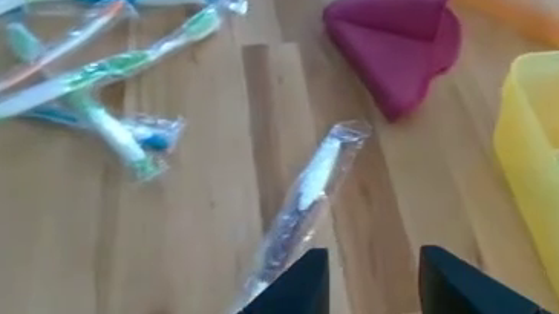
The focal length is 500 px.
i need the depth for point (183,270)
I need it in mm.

Roughly 294 mm.

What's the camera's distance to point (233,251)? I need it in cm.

Roughly 29.9 cm.

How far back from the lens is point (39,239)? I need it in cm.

Roughly 31.0 cm.

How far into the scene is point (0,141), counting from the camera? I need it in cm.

Roughly 35.4 cm.

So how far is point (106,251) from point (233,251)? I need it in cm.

Roughly 7.5 cm.

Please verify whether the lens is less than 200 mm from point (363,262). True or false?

False.

